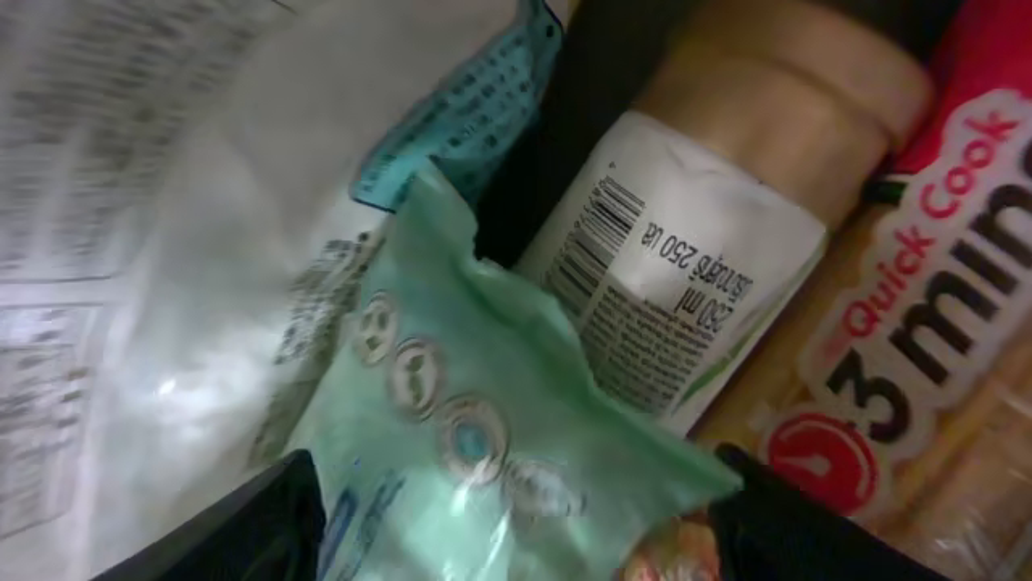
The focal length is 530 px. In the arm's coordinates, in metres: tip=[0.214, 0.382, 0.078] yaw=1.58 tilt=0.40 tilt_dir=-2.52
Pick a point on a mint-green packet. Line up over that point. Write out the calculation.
Mint-green packet: pixel (486, 428)
Going straight down, the gripper lands at: (513, 477)
Gap right in the image ≈ -0.004 m
Gap up in the image ≈ 0.010 m
Image right, in the arm's axes = (cos(yaw), sin(yaw)) = (cos(1.58), sin(1.58)) = (-0.009, 1.000)
Image up, in the arm's axes = (-sin(yaw), cos(yaw)) = (-1.000, -0.009)
Move = gap right × image right + gap up × image up = -0.004 × (-0.009, 1.000) + 0.010 × (-1.000, -0.009) = (-0.010, -0.004) m
New position = tip + move = (0.214, 0.382) + (-0.010, -0.004) = (0.204, 0.378) m
Distance to move = √((-0.010)² + (-0.004)²) = 0.011 m
Lined up to begin with (within 0.02 m)? 0.011 < 0.02, so yes
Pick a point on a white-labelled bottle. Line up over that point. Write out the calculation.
White-labelled bottle: pixel (684, 265)
Going straight down, the gripper lands at: (513, 477)
Gap right in the image ≈ 0.028 m
Gap up in the image ≈ 0.039 m
Image right, in the arm's axes = (cos(yaw), sin(yaw)) = (cos(1.58), sin(1.58)) = (-0.009, 1.000)
Image up, in the arm's axes = (-sin(yaw), cos(yaw)) = (-1.000, -0.009)
Move = gap right × image right + gap up × image up = 0.028 × (-0.009, 1.000) + 0.039 × (-1.000, -0.009) = (-0.039, 0.028) m
New position = tip + move = (0.214, 0.382) + (-0.039, 0.028) = (0.175, 0.410) m
Distance to move = √((-0.039)² + 0.028²) = 0.048 m
Lined up to begin with (within 0.02 m)? 0.048 ≥ 0.02, so no
